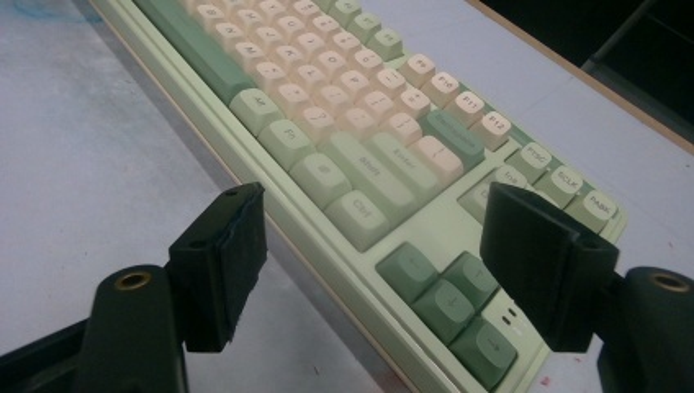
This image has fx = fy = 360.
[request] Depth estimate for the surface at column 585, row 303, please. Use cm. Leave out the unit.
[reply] 7.2
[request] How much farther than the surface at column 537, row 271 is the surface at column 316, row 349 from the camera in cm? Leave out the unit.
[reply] 5.1
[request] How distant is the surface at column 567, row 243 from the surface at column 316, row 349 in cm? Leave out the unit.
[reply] 9.4
